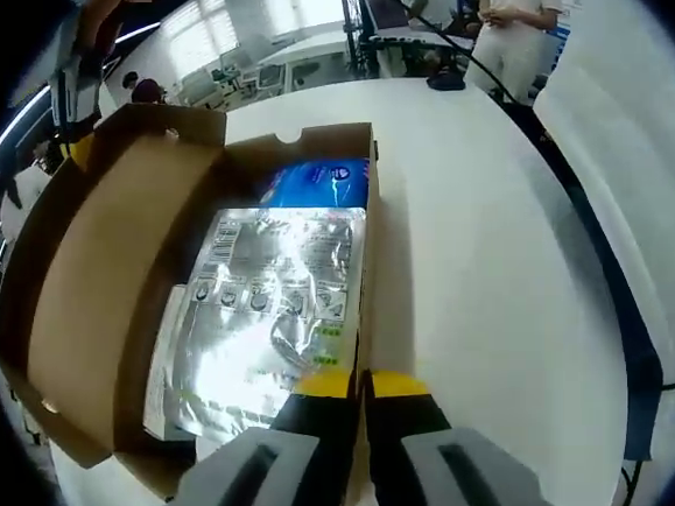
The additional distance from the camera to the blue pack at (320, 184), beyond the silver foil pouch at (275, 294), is 53 millimetres.
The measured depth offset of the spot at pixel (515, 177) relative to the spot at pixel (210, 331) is 112 millimetres.
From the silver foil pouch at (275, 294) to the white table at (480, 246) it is 182 millimetres.
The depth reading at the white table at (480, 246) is 198 millimetres.
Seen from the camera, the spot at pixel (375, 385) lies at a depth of 86 millimetres.
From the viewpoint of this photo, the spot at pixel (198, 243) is 188 millimetres away.
